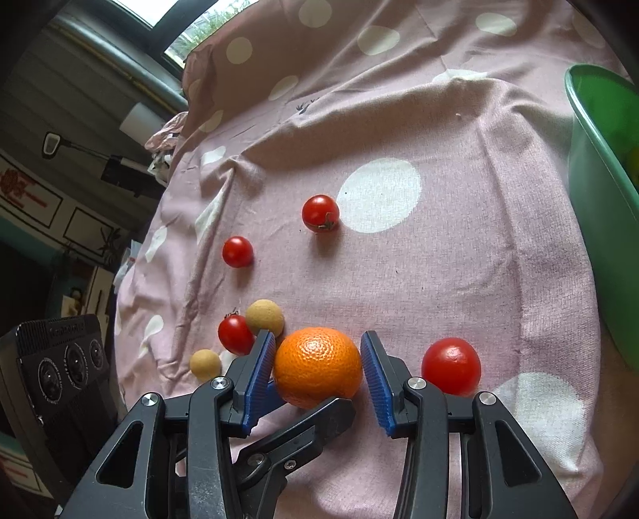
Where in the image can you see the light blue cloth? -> There isn't a light blue cloth in this view.
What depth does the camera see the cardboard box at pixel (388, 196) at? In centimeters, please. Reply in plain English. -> I don't see a cardboard box.
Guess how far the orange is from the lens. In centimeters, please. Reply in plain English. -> Looks like 10.4 cm.
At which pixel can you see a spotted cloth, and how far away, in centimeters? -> (459, 260), 12.2 cm
